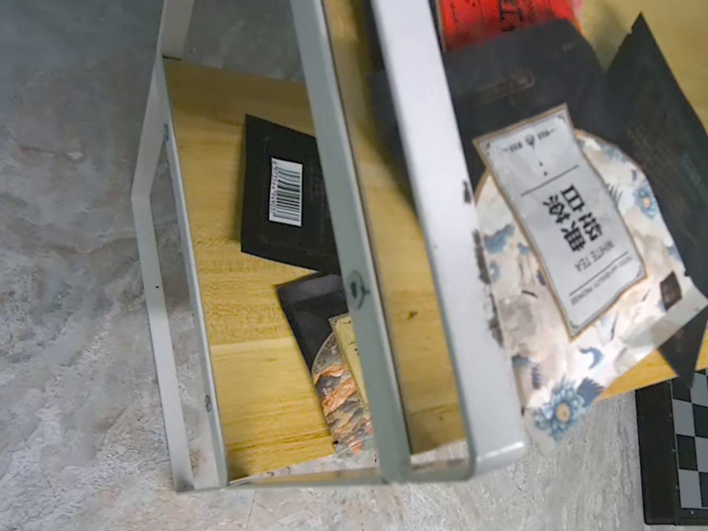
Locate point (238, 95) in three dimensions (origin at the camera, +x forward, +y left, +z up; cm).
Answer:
(31.9, 5.6, 8.2)

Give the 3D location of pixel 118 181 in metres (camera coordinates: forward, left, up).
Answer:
(0.446, 0.162, 0.053)

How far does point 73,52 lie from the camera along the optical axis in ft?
1.524

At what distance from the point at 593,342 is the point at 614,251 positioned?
25 millimetres

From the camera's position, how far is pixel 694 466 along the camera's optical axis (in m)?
0.569

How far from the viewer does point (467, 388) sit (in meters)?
0.088

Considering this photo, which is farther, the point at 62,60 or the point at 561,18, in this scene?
the point at 62,60

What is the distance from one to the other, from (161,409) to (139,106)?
8.52 inches

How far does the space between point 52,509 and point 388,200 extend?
0.345 meters

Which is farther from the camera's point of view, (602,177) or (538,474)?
(538,474)

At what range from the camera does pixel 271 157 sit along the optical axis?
312mm

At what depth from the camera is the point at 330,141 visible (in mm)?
129

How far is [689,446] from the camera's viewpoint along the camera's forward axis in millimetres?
575

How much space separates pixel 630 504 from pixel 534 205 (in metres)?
0.577

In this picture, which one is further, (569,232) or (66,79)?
(66,79)

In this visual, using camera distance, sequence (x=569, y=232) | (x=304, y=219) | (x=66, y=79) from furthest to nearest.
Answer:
(x=66, y=79)
(x=304, y=219)
(x=569, y=232)

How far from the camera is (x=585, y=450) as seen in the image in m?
0.549

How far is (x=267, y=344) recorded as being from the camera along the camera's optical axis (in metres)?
0.284

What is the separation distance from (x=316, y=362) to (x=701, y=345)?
187 mm

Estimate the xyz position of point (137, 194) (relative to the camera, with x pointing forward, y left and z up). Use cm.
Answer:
(44.0, 14.8, 4.5)

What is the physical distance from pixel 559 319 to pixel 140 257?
0.368 meters

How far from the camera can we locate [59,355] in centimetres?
39.6

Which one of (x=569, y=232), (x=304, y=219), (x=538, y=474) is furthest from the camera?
(x=538, y=474)
